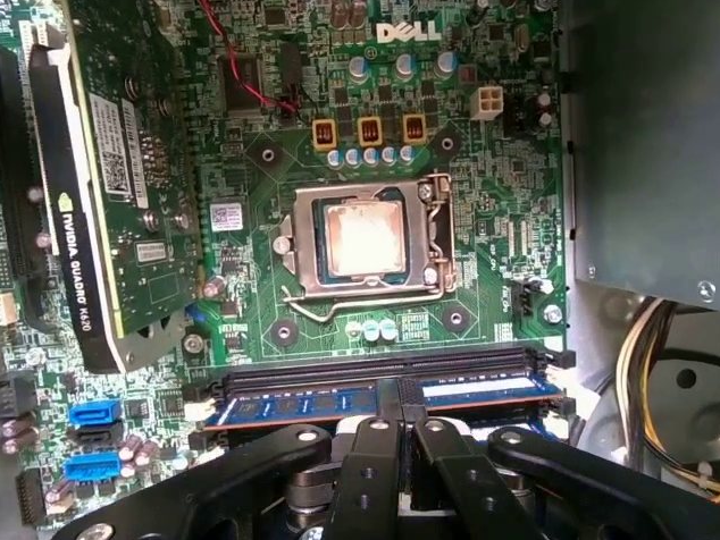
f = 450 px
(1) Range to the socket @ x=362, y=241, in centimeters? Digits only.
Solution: 18.7
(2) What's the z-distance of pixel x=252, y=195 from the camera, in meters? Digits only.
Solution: 0.188
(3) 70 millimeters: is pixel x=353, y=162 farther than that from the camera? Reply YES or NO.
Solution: YES
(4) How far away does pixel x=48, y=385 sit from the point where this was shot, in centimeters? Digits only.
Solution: 19.2
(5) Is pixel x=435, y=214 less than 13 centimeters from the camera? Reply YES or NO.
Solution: NO
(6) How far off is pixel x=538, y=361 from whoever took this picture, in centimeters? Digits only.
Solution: 18.6
